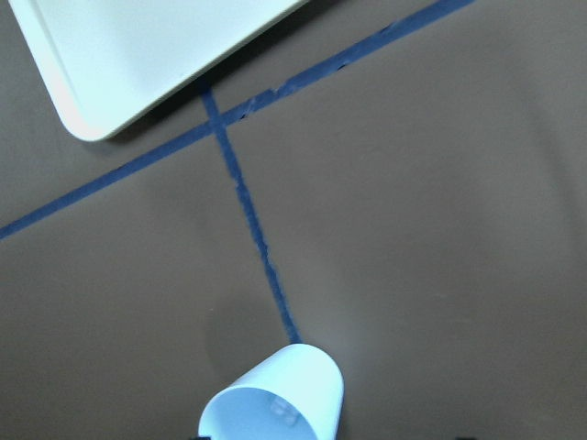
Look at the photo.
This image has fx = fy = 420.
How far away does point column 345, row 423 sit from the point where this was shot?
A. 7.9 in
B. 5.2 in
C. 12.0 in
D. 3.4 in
C
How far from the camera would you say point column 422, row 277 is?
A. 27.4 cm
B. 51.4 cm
A
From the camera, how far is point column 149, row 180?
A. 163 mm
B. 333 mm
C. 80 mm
B
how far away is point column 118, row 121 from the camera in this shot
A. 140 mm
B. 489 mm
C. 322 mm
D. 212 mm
C
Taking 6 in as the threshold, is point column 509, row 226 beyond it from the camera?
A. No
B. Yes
B
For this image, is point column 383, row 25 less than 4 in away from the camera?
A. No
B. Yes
A
